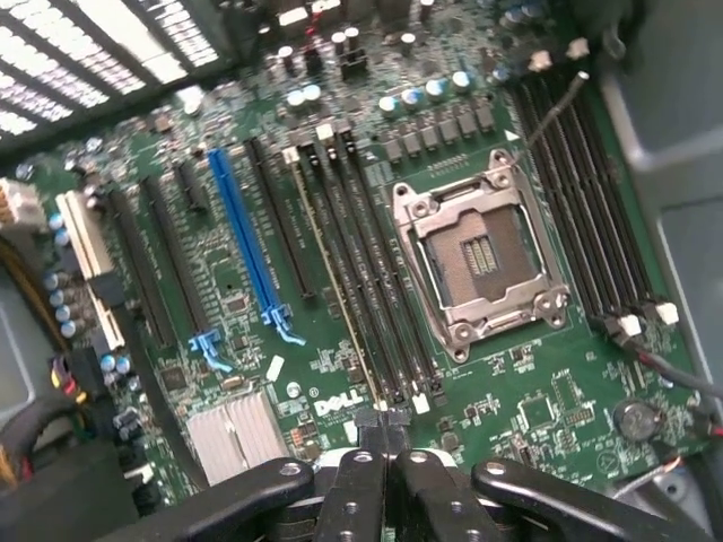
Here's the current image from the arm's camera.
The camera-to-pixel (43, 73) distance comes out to 19.5 centimeters.
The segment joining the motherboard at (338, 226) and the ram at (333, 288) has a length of 3.4 centimeters.
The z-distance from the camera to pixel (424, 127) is 24.1 centimeters.
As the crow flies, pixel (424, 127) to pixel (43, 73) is 18.1 centimeters.
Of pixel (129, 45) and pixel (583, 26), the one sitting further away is pixel (583, 26).
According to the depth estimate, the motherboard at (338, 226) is 23.8 centimeters from the camera.
